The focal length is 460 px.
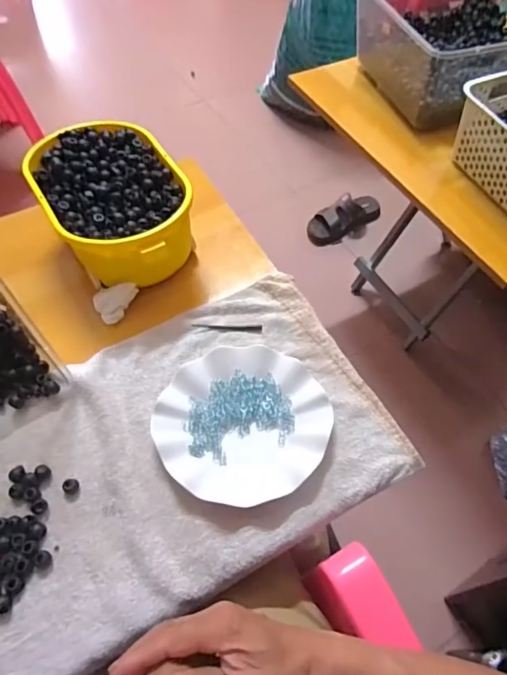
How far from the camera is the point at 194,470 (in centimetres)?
47.3

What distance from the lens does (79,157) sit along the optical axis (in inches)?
24.98

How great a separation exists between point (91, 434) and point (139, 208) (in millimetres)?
275

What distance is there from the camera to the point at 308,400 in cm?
51.7

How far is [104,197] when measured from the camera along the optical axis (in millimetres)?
605

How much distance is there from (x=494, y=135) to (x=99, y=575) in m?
0.76

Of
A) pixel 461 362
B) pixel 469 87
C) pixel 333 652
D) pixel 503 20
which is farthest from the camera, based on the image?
pixel 461 362

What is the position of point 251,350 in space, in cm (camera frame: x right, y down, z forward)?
(0.0, 1.8, 54.5)

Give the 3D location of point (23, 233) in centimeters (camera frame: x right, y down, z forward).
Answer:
(-31.9, -14.2, 69.7)

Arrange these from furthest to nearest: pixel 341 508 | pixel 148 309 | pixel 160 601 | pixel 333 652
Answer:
pixel 148 309 → pixel 341 508 → pixel 160 601 → pixel 333 652

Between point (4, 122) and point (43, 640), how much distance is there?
75.53 inches

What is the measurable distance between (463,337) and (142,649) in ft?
3.51

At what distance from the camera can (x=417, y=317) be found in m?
1.15

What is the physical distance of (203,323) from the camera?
596 millimetres

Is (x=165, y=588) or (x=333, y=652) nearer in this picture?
(x=333, y=652)

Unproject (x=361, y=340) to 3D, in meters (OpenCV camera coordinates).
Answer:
(0.287, 0.013, 1.192)

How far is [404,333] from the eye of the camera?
1.18m

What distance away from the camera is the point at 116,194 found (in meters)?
0.61

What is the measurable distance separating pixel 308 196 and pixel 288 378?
1.14 meters

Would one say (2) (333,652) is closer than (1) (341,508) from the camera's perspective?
Yes

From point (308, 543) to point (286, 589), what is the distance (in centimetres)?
28.7

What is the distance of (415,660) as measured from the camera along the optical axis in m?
0.34

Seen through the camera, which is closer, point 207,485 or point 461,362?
point 207,485
